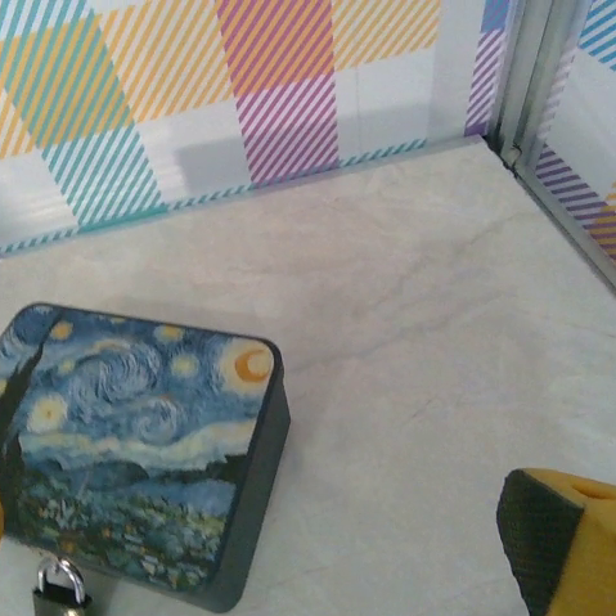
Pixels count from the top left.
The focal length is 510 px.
To center on the blue-and-yellow swirly-painted tin box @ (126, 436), the arm must translate left.
The approach-axis offset between the TCP and the blue-and-yellow swirly-painted tin box is thirteen centimetres.
